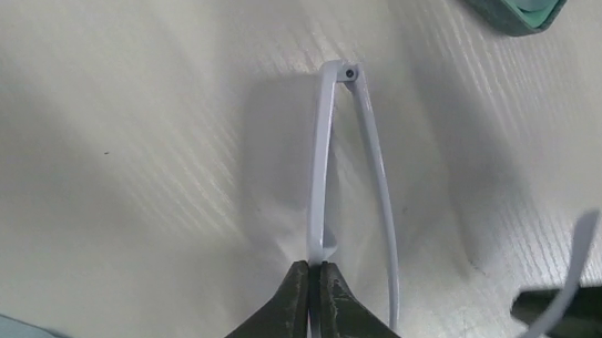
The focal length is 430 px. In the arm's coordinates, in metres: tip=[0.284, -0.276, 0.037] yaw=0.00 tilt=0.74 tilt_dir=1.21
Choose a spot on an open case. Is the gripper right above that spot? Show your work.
Open case: pixel (492, 9)
Spot straight below the gripper: (294, 250)
Error right in the image ≈ 0.079 m
Error up in the image ≈ 0.093 m
Image right, in the arm's axes = (cos(yaw), sin(yaw)) = (cos(0.00), sin(0.00)) = (1.000, 0.000)
Image up, in the arm's axes = (-sin(yaw), cos(yaw)) = (0.000, 1.000)
Move = error right × image right + error up × image up = 0.079 × (1.000, 0.000) + 0.093 × (0.000, 1.000) = (0.079, 0.093) m
Goal = tip + move = (0.284, -0.276) + (0.079, 0.093) = (0.363, -0.183) m
Distance to move = √(0.079² + 0.093²) = 0.122 m
Lined up (within 0.02 m)? 0.122 ≥ 0.02, so no
